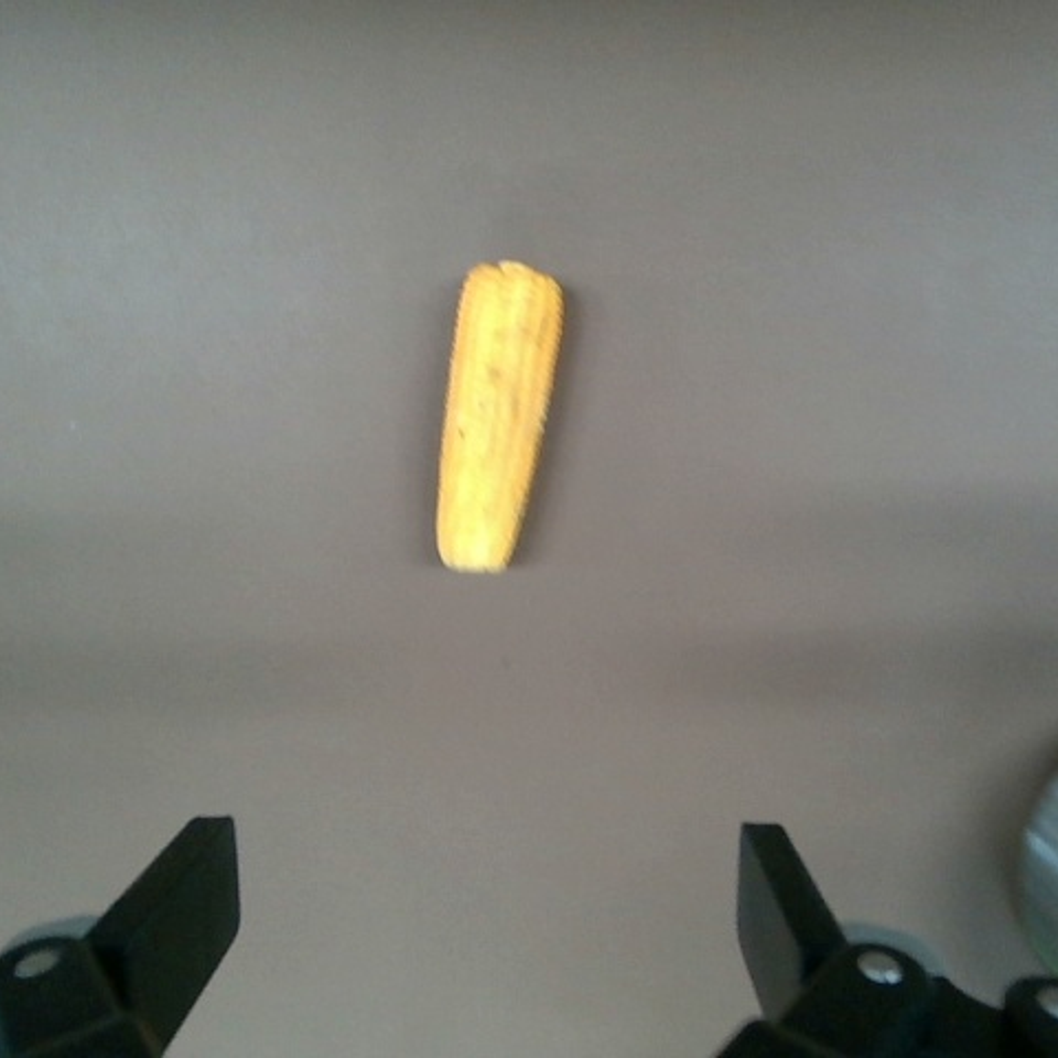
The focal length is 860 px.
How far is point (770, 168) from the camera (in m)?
0.432
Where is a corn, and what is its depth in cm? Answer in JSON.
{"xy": [510, 303], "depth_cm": 40.8}
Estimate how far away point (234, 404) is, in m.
0.466
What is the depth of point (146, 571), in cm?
48.6
